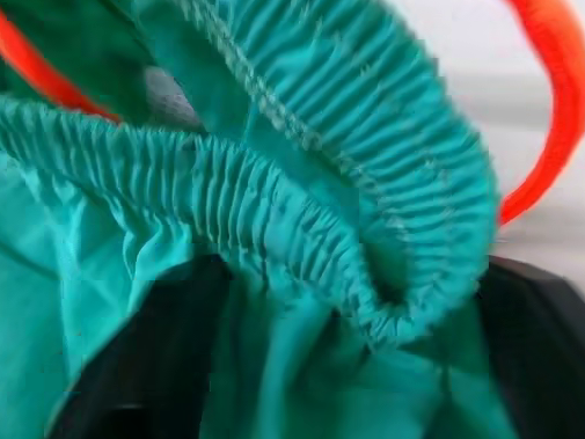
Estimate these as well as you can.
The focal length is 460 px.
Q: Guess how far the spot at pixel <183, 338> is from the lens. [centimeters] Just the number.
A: 7.0
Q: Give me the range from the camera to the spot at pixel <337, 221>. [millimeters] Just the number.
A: 79
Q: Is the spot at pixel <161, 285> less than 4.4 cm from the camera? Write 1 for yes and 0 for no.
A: 0
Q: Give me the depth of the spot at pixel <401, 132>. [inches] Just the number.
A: 2.5
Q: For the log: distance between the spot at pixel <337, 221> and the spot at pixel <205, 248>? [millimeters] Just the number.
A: 32
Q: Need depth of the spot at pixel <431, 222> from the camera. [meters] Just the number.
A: 0.067
